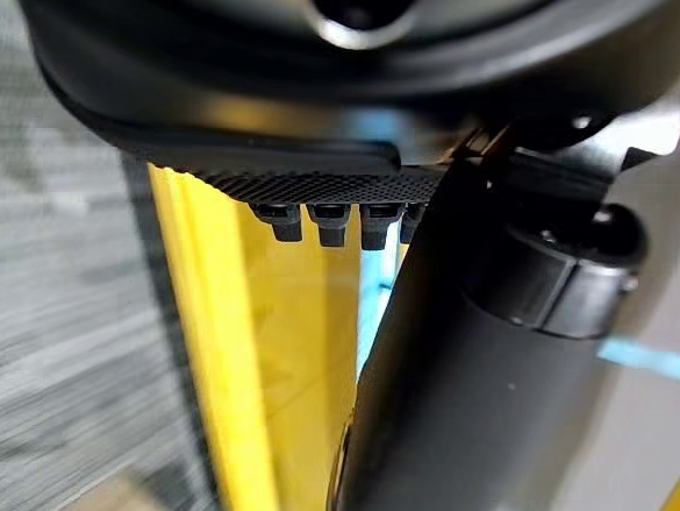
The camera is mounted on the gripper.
What's the camera's distance to the point at x=256, y=6, in millimetres?
~44 mm
Give me the depth of the point at x=350, y=478. [millimetres]
~86 mm
Can you estimate how far the point at x=83, y=163 is from the point at x=350, y=478, in millimetres?
~679 mm
Depth of the point at x=160, y=246 from the viewer, in millimetres?
~714 mm
depth from camera for the point at x=502, y=409
[millimetres]
~61 mm
Which is the closer of the two, the point at x=623, y=36 or the point at x=562, y=390?
the point at x=623, y=36
What is the depth value of the point at x=83, y=163, in millimetres?
~588 mm
